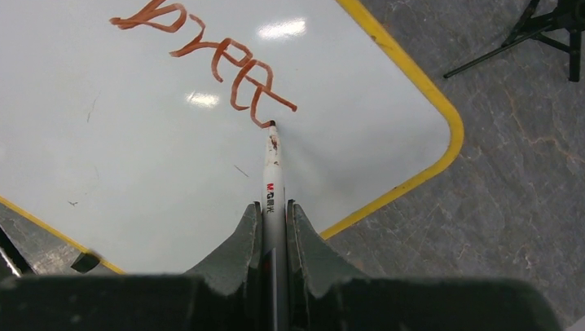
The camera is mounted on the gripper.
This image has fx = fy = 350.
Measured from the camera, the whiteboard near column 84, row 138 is 0.21 metres away.
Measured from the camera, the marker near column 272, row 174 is 0.14 metres away.
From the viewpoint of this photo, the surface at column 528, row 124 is 0.43 metres away.
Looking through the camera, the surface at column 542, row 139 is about 0.44 metres away.
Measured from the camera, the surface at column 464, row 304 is 0.03 metres away.
